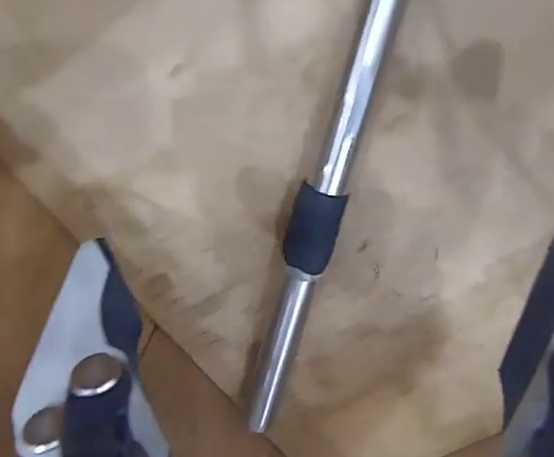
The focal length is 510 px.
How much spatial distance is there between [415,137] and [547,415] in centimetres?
12.7

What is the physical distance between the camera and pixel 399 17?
15.6 cm

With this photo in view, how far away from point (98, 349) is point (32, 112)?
4.88 inches

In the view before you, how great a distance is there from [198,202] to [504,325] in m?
0.143

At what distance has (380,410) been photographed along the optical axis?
0.815 ft

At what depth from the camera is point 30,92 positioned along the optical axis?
189 millimetres

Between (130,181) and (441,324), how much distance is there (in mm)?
143

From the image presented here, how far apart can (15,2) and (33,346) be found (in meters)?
0.112

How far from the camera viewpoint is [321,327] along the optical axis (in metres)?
0.228

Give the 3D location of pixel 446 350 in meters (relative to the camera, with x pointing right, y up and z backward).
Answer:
(0.076, -0.058, -0.230)

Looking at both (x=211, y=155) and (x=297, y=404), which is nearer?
(x=211, y=155)

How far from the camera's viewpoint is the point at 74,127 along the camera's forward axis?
0.194 m

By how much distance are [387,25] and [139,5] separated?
82 millimetres

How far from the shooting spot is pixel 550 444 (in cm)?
6.8

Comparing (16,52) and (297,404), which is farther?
(297,404)

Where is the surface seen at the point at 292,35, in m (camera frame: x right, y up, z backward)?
(0.004, 0.064, -0.170)

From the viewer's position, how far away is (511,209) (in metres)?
0.194

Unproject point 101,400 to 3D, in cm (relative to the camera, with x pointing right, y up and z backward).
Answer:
(-2.7, -2.7, -8.7)

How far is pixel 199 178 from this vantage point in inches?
7.84

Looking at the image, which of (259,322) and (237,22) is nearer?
(237,22)

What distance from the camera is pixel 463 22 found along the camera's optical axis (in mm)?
162
